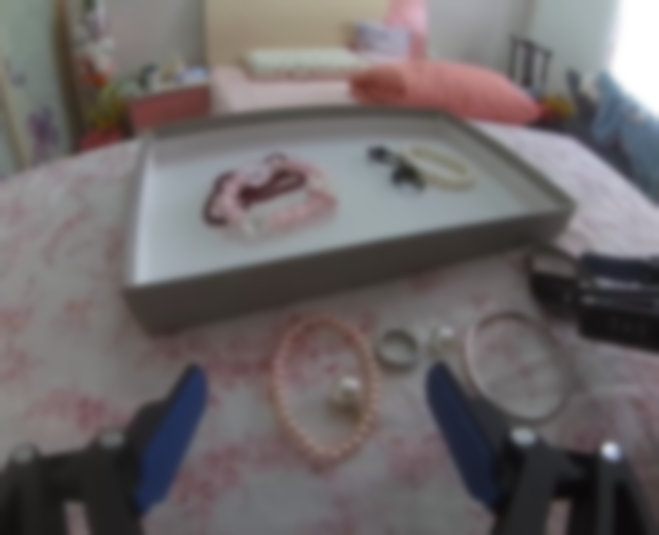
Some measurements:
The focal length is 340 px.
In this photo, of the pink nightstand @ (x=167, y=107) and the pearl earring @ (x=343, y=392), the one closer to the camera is the pearl earring.
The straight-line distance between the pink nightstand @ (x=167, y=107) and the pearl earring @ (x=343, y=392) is 191 cm.
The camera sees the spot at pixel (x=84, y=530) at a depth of 8 cm.
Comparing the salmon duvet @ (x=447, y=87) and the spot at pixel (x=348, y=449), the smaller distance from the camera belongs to the spot at pixel (x=348, y=449).
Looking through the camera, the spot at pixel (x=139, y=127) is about 156 cm away.
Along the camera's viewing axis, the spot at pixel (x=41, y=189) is 25 cm out.
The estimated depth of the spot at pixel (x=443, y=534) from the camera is 10 cm.
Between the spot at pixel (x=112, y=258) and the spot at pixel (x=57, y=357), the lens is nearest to the spot at pixel (x=57, y=357).
